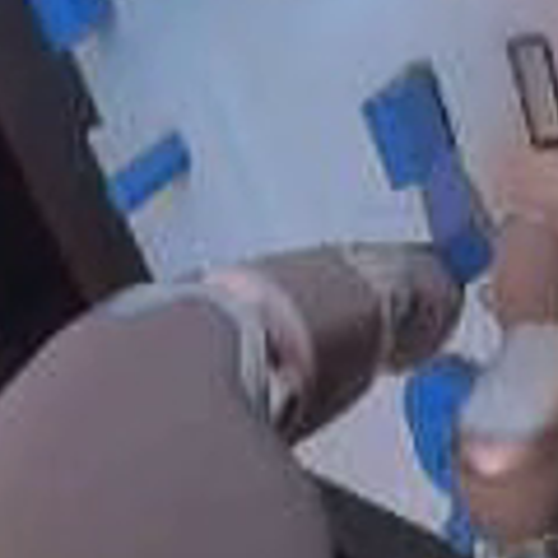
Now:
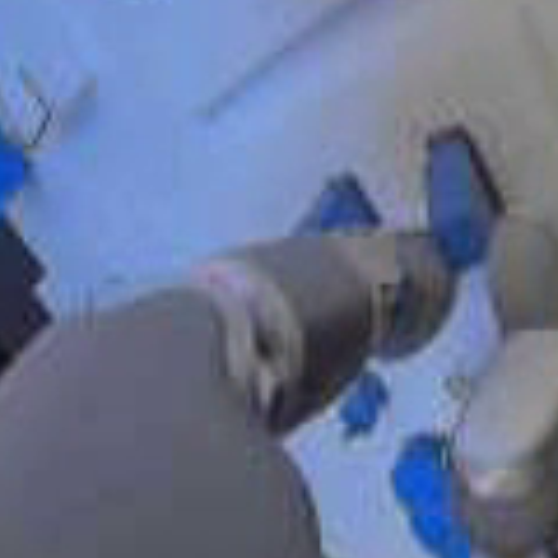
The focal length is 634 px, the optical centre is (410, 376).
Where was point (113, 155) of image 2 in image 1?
[198, 6]
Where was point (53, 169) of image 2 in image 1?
[136, 6]
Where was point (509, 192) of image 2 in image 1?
out of view
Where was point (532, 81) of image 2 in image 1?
out of view
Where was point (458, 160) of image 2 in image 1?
[532, 63]
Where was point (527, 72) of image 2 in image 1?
out of view
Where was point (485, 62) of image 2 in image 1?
out of view
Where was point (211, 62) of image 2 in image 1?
out of view
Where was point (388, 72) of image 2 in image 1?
out of view
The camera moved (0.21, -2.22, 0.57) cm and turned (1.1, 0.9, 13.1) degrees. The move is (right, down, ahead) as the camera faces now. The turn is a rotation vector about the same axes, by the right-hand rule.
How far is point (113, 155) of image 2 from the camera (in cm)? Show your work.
Same point in image 1: (198, 6)
Lens distortion: too large to triangulate
Depth ≈ 21.5 cm
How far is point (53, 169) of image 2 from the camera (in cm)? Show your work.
Same point in image 1: (136, 6)
Lens distortion: too large to triangulate
Depth ≈ 24.9 cm
